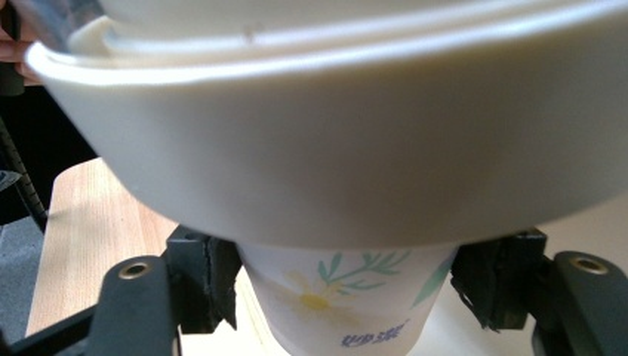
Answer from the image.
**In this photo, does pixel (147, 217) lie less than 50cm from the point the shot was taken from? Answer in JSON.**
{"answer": true}

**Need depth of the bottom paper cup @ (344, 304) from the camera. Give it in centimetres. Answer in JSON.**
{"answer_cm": 7.0}

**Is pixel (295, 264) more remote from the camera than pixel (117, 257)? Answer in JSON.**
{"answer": false}

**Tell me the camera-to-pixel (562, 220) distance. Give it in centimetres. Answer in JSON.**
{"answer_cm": 24.1}

